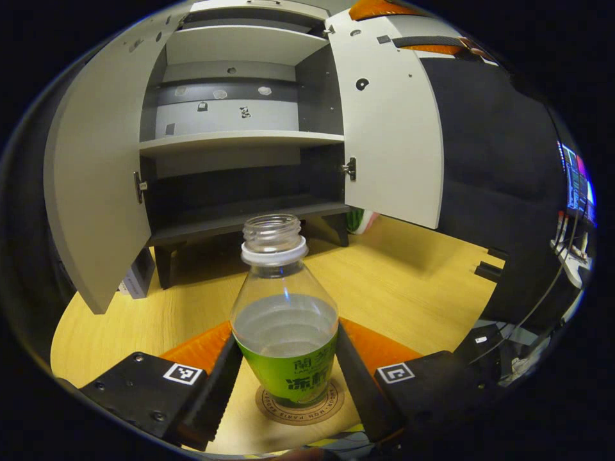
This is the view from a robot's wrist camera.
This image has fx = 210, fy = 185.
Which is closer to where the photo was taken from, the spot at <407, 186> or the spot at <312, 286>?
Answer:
The spot at <312, 286>
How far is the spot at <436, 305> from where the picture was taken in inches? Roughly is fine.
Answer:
~12 in
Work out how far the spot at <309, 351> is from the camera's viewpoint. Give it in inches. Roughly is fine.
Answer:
~4 in
